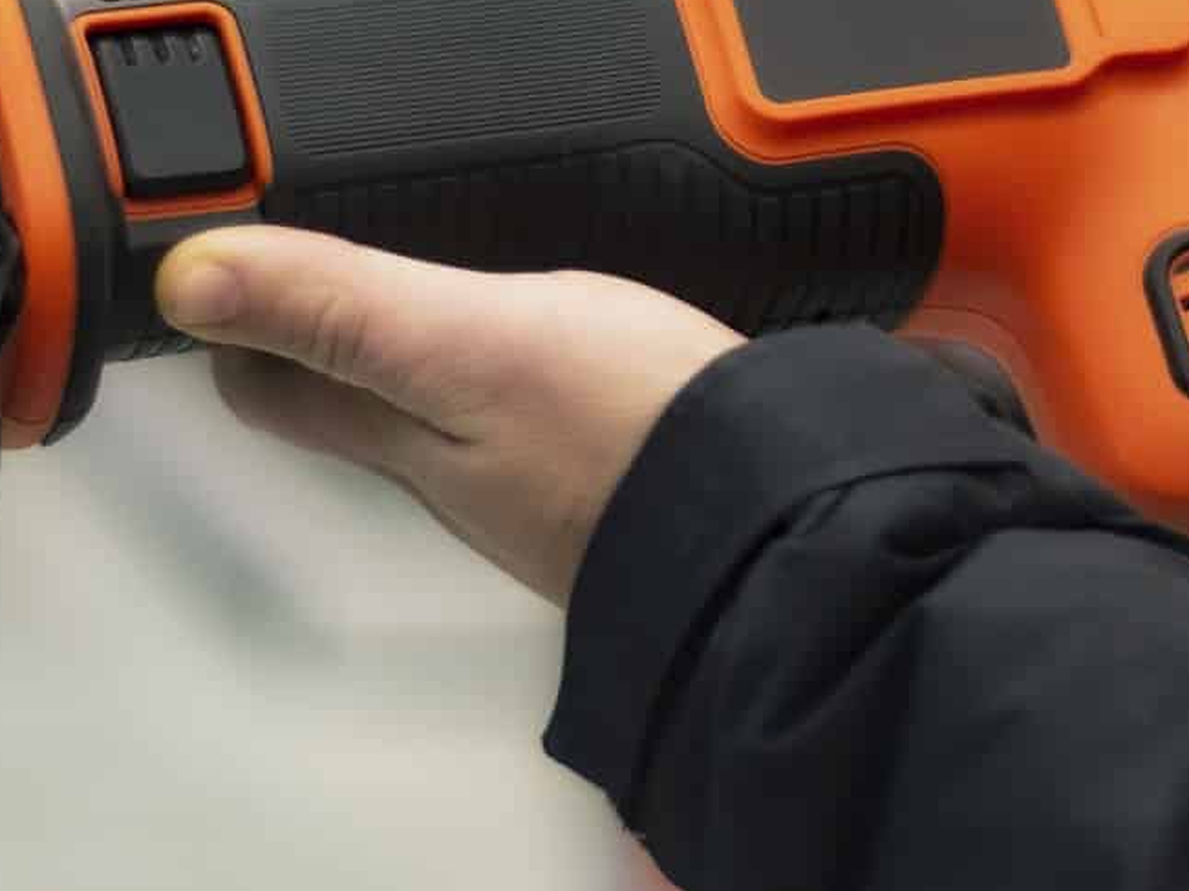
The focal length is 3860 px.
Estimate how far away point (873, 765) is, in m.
0.583
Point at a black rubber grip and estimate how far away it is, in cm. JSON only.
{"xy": [544, 119], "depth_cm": 69.2}
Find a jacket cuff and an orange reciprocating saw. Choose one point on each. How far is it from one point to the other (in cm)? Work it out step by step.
Jacket cuff: at (736, 511), depth ≈ 59.4 cm
Orange reciprocating saw: at (900, 196), depth ≈ 72.4 cm
Difference across the image ≈ 5.6 cm
Depth difference = 72.4 - 59.4 = 13.0 cm
Straight-line distance = √(difference across the image² + depth difference²) = √(5.6² + 13.0²) = 14.2 cm
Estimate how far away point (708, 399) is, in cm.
60.7
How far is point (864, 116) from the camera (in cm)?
71.4
